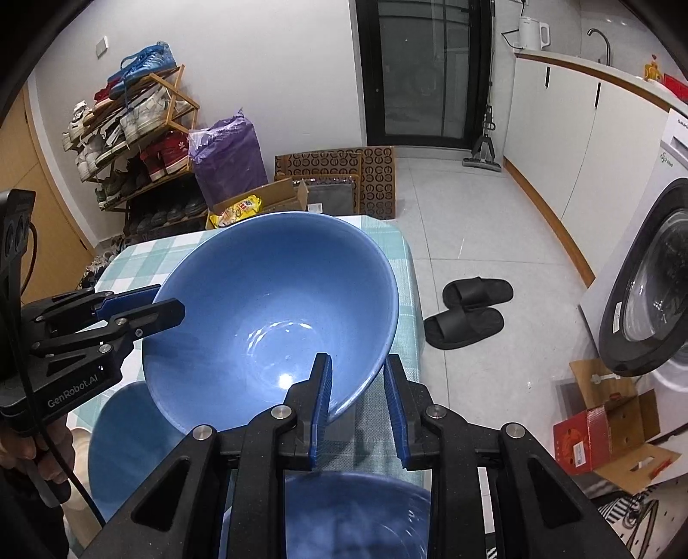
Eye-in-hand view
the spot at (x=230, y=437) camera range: 6.9cm
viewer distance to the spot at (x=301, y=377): 18.8cm
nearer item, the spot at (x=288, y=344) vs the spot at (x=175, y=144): The spot at (x=288, y=344)
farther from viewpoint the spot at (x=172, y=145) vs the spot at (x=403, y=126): The spot at (x=403, y=126)
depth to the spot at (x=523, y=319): 76.6cm
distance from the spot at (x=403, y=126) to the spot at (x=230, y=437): 180.3cm
